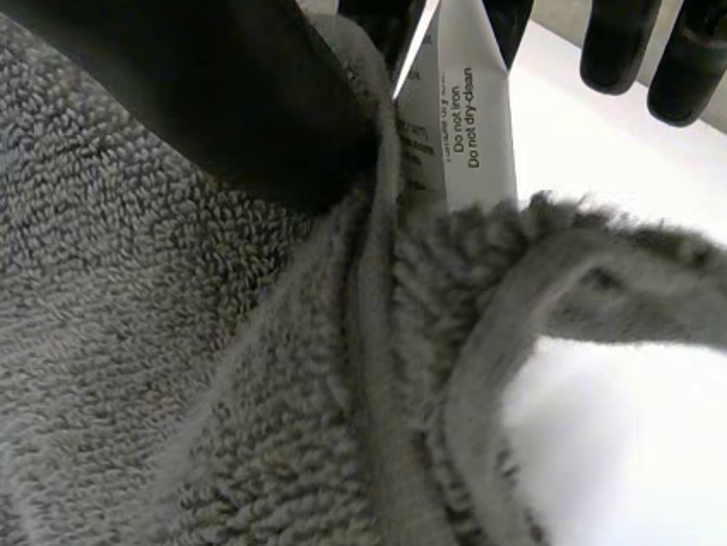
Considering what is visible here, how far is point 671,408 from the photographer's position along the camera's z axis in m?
0.37

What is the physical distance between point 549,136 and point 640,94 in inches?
6.65

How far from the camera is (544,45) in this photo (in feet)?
2.22

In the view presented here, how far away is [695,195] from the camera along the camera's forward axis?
52.7 centimetres

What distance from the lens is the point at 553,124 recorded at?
1.816ft

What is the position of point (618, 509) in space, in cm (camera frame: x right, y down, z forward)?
(12.9, 11.9, 33.2)

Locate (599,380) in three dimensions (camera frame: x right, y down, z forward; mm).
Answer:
(136, 62, 381)

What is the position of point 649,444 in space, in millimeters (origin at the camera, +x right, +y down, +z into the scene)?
(155, 93, 355)

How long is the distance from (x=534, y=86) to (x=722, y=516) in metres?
0.39

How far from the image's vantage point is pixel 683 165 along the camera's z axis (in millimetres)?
558

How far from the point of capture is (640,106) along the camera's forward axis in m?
0.62

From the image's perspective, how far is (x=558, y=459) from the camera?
347 mm

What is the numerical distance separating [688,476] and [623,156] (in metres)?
0.29

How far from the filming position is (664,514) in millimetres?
332

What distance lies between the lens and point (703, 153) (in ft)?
1.91
